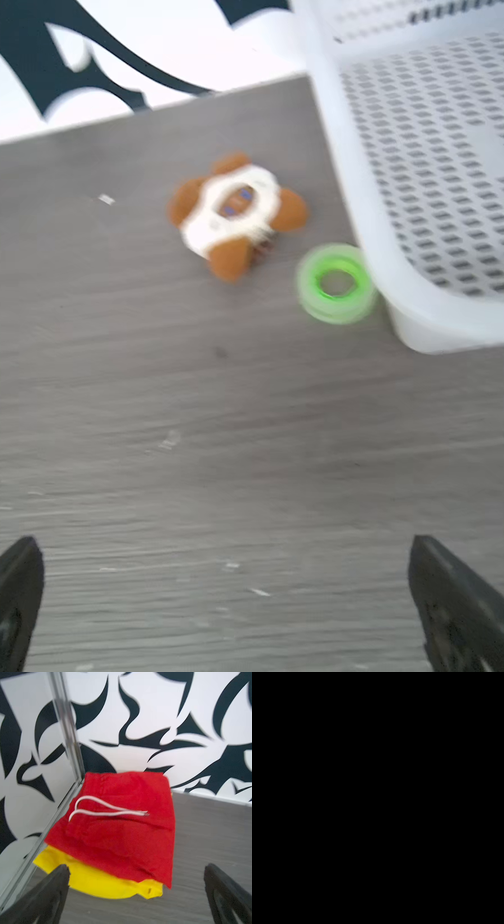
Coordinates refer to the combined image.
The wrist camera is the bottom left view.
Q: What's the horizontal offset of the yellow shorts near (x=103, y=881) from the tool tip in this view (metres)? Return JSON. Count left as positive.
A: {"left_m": 0.061}
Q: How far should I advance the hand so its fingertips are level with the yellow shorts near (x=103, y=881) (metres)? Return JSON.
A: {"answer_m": 0.125}
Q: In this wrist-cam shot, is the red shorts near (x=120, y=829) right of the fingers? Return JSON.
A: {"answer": false}
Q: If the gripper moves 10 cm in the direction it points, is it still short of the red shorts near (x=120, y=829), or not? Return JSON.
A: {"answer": true}
